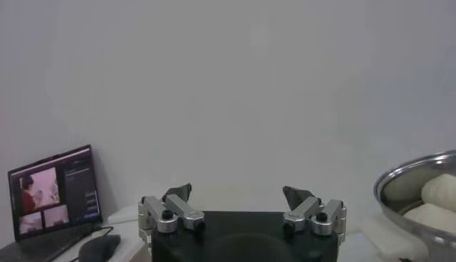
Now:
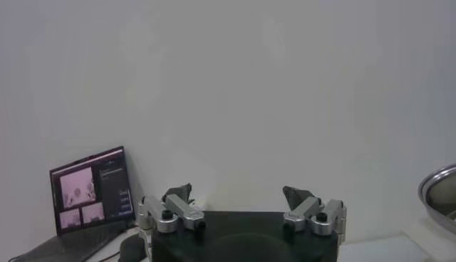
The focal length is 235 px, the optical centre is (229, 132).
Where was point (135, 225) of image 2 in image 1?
[101, 227]
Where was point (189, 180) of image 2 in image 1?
[159, 180]
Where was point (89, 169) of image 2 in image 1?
[53, 169]
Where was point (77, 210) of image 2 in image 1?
[38, 213]
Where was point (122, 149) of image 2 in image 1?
[90, 148]
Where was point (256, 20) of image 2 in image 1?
[228, 19]
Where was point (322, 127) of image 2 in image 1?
[291, 127]
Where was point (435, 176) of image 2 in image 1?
[390, 174]
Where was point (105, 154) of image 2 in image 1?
[70, 153]
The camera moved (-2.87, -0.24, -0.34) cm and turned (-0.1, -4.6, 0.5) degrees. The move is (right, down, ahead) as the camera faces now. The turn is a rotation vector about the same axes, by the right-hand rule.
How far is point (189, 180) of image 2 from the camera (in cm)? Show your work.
Match in image 1: (159, 180)
Lens distortion: small
With the camera's turn undone = (159, 180) rotated by (0.1, 4.6, -0.5) degrees = (180, 179)
Parallax in x = 180 - 189 = -9 px, too small to triangulate
Depth ≈ 75.1 cm
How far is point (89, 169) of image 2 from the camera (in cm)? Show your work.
Match in image 1: (53, 169)
Lens distortion: small
With the camera's turn undone = (53, 169) rotated by (0.1, 4.6, -0.5) degrees = (81, 168)
Parallax in x = 81 - 89 = -8 px, too small to triangulate
Depth ≈ 82.0 cm
